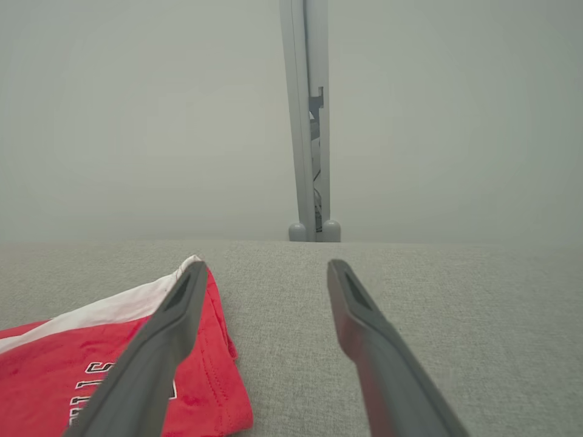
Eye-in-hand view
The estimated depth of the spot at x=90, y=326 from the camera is 208 millimeters.
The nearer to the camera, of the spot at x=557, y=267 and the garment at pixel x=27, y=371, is the garment at pixel x=27, y=371.
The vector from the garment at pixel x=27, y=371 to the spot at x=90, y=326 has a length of 47 millimeters.
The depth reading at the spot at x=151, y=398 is 57 millimeters.
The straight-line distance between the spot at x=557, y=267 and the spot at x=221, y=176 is 548 millimeters.
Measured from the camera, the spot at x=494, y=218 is 608 millimeters away.
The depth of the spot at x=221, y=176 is 641 millimeters.
